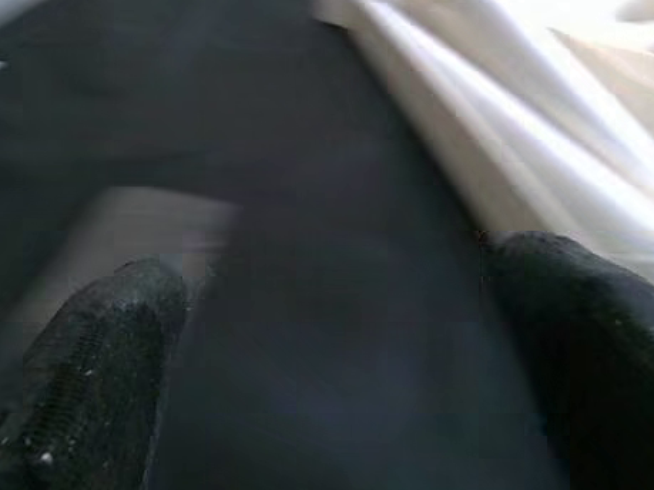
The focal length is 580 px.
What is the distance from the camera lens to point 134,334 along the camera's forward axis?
0.077 metres

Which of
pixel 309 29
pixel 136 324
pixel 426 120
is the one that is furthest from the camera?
pixel 309 29

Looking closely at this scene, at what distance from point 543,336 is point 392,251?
6.82 inches

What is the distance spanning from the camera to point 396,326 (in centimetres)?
22.6

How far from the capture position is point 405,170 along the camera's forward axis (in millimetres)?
308

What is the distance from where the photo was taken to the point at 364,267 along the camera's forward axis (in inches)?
9.86

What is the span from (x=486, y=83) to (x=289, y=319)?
18.3cm

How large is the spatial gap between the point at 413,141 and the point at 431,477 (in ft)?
0.659

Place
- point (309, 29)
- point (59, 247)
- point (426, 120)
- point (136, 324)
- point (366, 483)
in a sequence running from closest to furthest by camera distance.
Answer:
point (136, 324) < point (366, 483) < point (59, 247) < point (426, 120) < point (309, 29)

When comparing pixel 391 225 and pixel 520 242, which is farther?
pixel 391 225

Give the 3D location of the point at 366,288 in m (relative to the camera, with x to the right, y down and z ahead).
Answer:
(0.016, 0.018, 0.241)

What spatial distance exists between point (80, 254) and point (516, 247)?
7.98 inches

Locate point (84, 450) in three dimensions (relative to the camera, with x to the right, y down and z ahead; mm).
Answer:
(-26, 22, 63)

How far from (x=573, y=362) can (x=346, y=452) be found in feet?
0.390

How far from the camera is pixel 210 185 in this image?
29.0 cm

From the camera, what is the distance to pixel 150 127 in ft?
1.110

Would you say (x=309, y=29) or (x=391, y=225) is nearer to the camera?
(x=391, y=225)

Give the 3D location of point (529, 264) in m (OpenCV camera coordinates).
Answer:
(0.031, 0.003, 0.091)

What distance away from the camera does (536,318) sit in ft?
0.285

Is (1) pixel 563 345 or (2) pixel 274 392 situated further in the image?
(2) pixel 274 392

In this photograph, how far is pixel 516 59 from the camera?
33.4 cm

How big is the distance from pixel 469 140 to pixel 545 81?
0.060 m

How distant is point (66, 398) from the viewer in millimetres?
63
